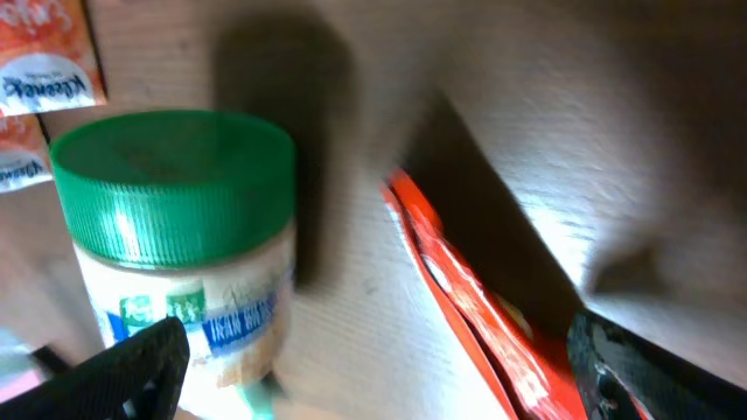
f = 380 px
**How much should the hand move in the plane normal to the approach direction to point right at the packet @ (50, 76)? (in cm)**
left: 14.5 cm / up: 5.5 cm

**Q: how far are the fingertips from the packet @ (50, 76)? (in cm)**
18.7 cm

